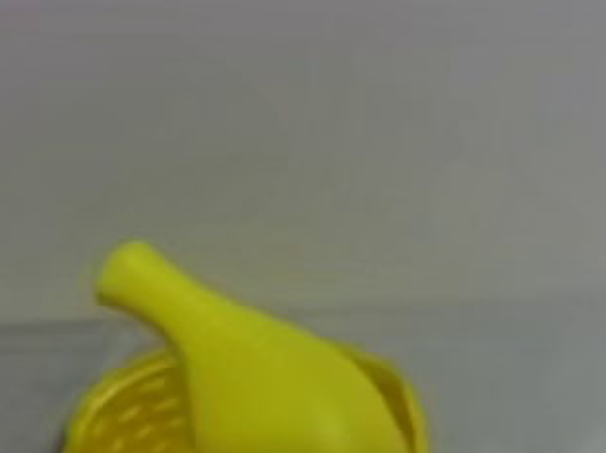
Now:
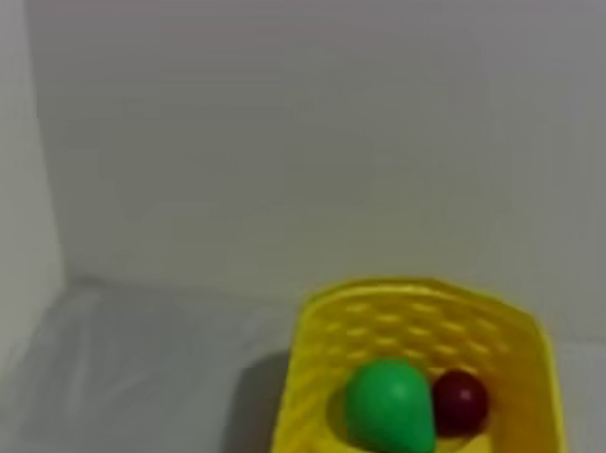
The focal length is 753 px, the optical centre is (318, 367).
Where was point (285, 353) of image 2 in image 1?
hidden
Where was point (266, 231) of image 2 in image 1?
[47, 249]
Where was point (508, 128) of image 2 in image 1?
[342, 78]
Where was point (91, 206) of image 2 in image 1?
out of view
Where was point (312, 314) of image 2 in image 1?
[102, 427]
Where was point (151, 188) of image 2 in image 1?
out of view
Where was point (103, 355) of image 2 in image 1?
out of view
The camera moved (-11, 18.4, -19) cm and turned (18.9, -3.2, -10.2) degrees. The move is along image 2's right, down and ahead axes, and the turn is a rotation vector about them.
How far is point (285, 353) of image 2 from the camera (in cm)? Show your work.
In image 1: hidden, so can't triangulate
Estimated depth ≈ 69.5 cm
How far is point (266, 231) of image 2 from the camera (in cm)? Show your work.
In image 1: (47, 249)
Lens distortion: too large to triangulate
Estimated depth ≈ 70.4 cm
